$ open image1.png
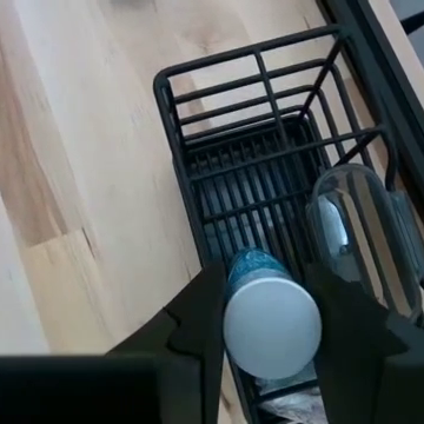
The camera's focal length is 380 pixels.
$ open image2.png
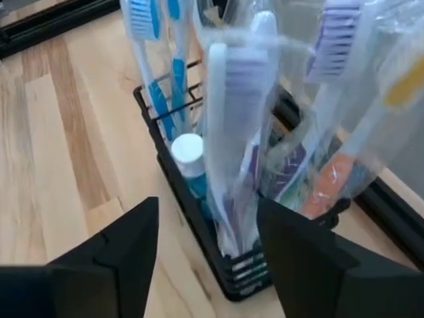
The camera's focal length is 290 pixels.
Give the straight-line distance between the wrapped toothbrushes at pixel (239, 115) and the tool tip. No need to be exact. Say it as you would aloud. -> four centimetres
